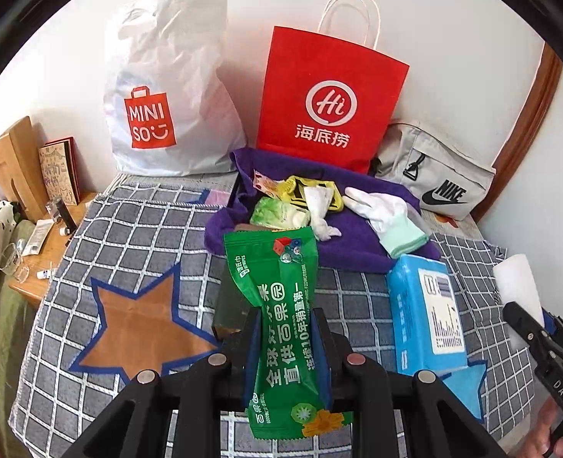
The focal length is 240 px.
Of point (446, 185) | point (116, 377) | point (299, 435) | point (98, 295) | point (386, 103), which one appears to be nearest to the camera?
point (299, 435)

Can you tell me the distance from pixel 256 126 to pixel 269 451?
50.1 cm

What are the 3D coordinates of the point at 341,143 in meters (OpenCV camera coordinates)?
(0.109, -0.158, 0.404)

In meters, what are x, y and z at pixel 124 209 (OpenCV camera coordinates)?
(-0.245, -0.037, 0.311)

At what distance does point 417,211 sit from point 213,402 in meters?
0.444

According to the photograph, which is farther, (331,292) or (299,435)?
(331,292)

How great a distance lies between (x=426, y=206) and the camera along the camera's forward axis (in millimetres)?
463

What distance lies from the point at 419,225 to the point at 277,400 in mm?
379

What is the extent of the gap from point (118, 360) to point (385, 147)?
0.565 m

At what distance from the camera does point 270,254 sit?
0.441 feet

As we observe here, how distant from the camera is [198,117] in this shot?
290mm

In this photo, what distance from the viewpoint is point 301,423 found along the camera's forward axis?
8.5 cm

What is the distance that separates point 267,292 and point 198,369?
0.204ft

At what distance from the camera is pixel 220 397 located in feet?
0.195

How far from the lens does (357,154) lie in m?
0.419

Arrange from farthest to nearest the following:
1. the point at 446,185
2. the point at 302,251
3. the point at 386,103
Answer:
the point at 446,185, the point at 386,103, the point at 302,251

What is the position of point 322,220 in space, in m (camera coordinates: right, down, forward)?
(0.059, -0.012, 0.337)

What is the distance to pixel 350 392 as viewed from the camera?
0.060 m

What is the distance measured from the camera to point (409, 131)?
1.284 feet

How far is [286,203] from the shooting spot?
0.341m

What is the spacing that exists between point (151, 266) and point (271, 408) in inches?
9.59

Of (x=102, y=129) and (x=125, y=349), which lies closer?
(x=125, y=349)

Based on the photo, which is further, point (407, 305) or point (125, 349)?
point (407, 305)
